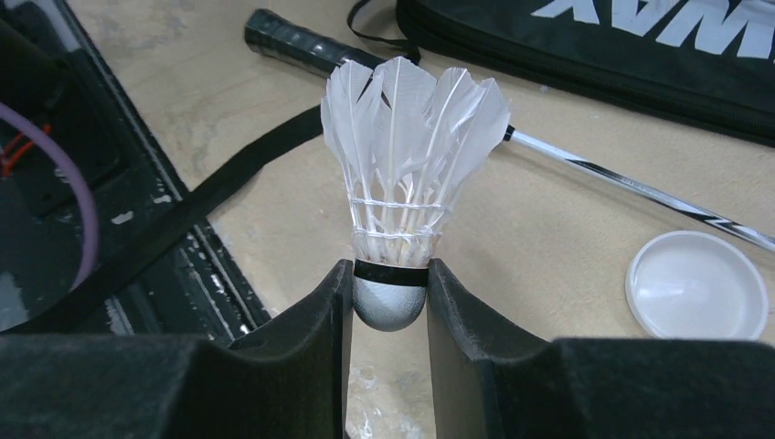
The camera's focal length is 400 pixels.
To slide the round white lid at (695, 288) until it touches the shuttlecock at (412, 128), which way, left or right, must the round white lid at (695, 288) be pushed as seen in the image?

left

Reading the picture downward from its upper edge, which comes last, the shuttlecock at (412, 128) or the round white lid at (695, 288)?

the round white lid

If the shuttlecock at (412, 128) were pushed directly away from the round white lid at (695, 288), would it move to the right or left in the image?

left

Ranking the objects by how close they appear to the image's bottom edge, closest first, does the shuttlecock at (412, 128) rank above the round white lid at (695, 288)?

no

